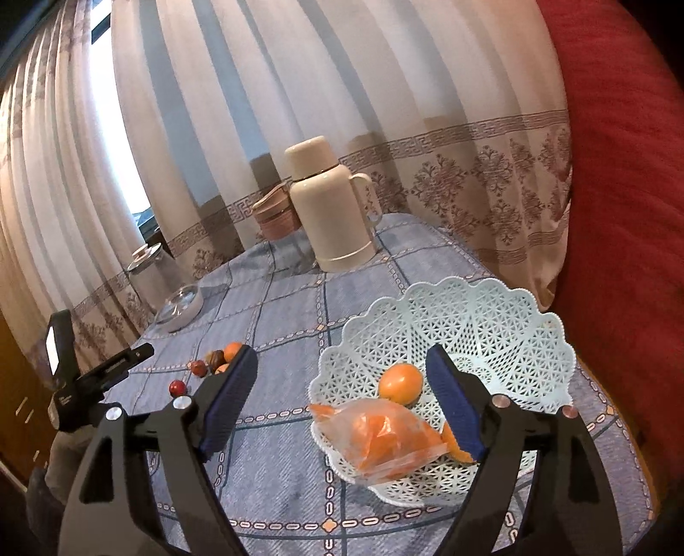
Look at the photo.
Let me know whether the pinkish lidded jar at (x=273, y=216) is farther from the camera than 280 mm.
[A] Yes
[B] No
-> [A]
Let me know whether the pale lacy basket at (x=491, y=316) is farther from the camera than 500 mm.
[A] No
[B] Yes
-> [A]
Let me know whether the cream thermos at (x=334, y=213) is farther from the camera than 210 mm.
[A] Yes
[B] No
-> [A]
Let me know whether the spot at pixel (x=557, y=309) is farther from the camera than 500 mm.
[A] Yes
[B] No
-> [A]
